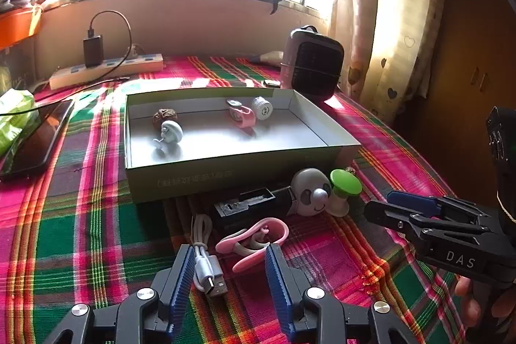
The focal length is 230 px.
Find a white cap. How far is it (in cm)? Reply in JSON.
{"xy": [262, 108], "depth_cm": 27.6}
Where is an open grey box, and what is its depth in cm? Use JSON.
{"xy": [241, 178], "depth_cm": 19.0}
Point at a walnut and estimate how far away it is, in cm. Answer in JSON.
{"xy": [164, 115], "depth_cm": 22.5}
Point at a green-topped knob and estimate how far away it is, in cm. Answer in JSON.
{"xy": [344, 189], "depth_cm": 17.3}
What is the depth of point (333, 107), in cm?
39.9
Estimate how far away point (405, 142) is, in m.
0.372
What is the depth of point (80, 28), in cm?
37.4
